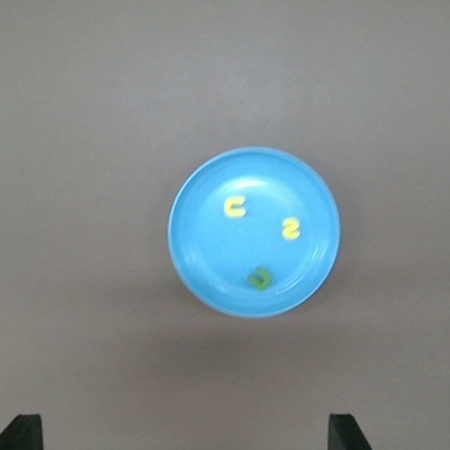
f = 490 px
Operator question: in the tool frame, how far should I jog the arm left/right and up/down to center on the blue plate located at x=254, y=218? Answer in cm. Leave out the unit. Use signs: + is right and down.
5.3, -5.4
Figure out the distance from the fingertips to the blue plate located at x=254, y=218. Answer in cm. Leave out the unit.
42.8
